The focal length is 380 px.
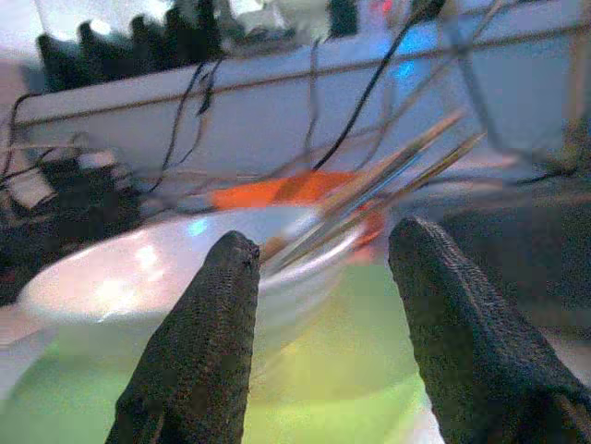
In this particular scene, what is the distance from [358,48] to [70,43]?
0.528m

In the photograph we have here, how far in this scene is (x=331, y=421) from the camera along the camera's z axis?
0.162 m

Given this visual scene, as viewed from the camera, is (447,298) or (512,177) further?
(512,177)

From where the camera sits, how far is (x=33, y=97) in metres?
0.640

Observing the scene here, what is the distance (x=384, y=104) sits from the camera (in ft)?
1.781

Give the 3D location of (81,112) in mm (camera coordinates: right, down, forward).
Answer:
(-372, -194, 638)

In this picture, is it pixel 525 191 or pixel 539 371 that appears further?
pixel 525 191

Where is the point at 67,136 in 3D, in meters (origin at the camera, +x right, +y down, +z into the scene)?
(-0.413, -0.159, 0.667)

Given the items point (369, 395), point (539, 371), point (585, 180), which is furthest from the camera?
point (585, 180)

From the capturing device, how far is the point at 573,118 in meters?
0.497

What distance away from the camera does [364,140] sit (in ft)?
1.833

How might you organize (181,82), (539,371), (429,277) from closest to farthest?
1. (539,371)
2. (429,277)
3. (181,82)

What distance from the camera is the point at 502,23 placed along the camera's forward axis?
47.7 cm

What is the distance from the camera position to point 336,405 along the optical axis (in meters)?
0.170

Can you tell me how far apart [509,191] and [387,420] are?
45.5 cm

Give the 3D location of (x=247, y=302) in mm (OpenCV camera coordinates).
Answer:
(-12, 19, 90)

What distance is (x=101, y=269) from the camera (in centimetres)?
23.7

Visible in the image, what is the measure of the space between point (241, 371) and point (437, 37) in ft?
1.783

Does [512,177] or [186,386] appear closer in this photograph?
[186,386]

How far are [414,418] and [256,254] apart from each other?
113 millimetres

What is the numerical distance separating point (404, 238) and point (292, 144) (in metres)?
0.492

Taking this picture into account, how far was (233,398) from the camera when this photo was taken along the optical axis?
0.236ft

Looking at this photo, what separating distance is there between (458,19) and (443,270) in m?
0.524
